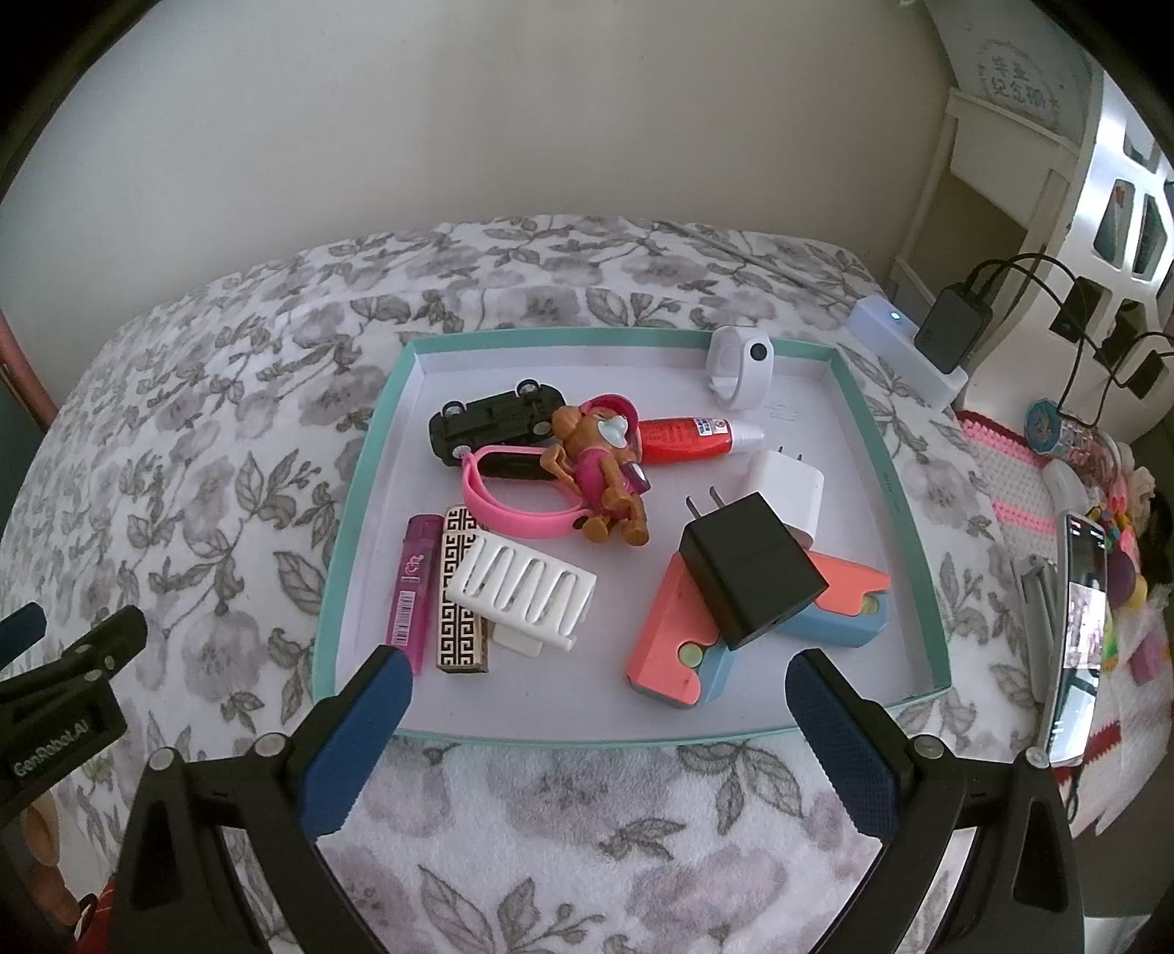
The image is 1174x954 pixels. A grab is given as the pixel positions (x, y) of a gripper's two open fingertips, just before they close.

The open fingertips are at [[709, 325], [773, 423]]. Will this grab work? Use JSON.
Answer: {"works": true}

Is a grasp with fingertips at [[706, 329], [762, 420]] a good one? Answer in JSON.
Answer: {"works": true}

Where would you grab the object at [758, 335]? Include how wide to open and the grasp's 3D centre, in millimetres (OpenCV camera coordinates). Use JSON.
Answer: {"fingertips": [[710, 329], [768, 418]], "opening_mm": 77, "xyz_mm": [83, -86, 244]}

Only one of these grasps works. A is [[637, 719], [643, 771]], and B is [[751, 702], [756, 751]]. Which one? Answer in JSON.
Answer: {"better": "A", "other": "off_balance"}

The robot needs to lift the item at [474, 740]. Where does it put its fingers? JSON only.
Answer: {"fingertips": [[593, 718], [593, 774]]}

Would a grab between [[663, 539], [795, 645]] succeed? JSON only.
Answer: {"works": true}

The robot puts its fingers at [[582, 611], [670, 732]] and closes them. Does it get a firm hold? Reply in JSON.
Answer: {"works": false, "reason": "slips"}

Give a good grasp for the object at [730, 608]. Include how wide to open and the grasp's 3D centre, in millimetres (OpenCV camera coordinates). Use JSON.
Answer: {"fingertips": [[638, 598], [816, 607]], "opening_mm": 81, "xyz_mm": [58, 37, 183]}

